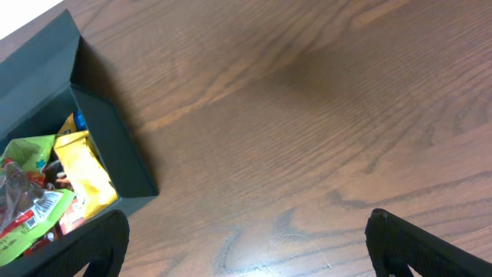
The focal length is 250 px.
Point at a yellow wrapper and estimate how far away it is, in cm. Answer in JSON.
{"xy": [86, 173], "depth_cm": 30.9}
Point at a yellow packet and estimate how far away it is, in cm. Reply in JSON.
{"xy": [69, 128], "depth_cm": 36.5}
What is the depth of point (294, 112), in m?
0.336
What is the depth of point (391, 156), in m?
0.298
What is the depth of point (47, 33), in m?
0.479
